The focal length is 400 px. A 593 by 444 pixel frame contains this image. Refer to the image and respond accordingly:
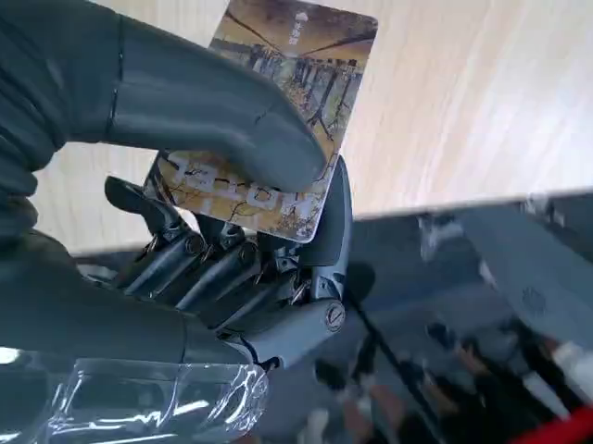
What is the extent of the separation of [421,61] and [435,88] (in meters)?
0.027

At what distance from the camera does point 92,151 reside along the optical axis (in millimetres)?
220

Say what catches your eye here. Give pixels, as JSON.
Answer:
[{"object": "printed card", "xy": [306, 66]}]

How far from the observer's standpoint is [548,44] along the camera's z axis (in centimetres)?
30.9

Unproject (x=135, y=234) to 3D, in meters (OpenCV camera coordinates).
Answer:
(-0.102, 0.008, 0.259)

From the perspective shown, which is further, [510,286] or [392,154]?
[510,286]

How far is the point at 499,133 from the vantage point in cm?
34.9

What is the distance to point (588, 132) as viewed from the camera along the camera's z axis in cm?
40.2

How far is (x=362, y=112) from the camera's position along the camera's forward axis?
282mm

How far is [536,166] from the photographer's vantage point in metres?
0.401

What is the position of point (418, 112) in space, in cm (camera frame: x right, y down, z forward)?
(9.3, -8.4, 30.1)

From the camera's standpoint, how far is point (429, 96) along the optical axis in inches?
11.65

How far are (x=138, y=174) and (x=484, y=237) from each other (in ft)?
4.753

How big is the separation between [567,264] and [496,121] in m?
1.161

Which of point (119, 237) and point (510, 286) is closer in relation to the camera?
point (119, 237)

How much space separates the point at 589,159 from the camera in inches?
17.15

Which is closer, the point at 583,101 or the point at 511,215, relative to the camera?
the point at 583,101

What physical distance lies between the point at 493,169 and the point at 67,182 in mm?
352
